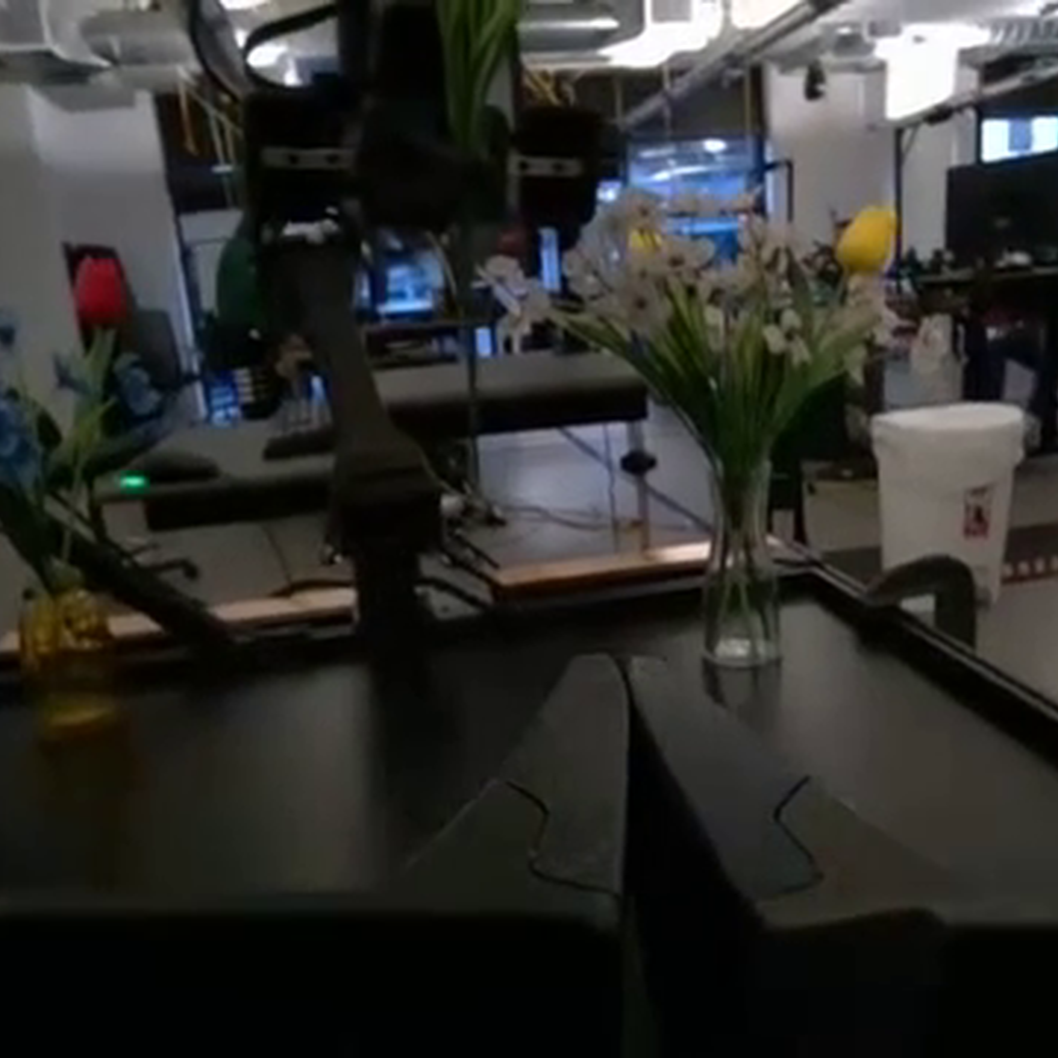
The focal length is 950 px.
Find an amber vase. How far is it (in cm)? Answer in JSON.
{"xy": [66, 642], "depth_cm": 65.4}
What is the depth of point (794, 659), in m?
0.690
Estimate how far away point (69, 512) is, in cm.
67.7
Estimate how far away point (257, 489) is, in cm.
119.9
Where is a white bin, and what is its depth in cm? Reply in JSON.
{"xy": [947, 445], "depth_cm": 277.7}
